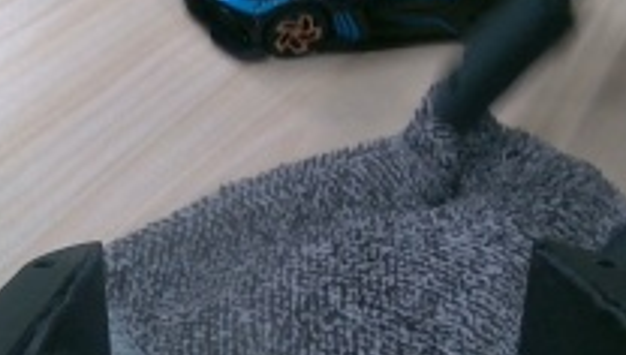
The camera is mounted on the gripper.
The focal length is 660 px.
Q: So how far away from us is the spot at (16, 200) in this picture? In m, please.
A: Approx. 0.182 metres.
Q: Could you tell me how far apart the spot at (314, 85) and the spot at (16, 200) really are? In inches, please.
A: Approx. 4.2 inches.
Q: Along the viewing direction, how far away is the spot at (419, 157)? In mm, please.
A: Approx. 196 millimetres.
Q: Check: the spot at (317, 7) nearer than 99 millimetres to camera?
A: No.
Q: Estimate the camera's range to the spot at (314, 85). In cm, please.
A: Approx. 23.2 centimetres.
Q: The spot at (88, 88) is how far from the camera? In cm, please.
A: Approx. 21.1 centimetres.
